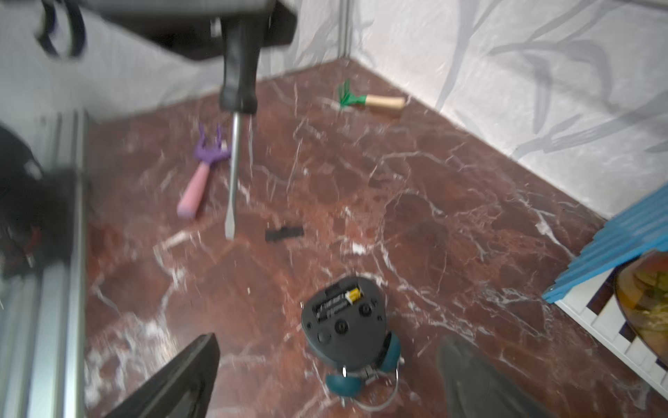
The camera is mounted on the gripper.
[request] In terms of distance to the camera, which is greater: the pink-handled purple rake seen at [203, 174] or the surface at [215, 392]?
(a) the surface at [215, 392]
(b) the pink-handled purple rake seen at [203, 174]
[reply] b
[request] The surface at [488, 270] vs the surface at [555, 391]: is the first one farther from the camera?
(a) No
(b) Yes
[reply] b
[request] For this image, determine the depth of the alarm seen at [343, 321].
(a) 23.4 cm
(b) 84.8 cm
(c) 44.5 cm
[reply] a
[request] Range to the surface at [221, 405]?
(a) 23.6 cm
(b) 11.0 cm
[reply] a
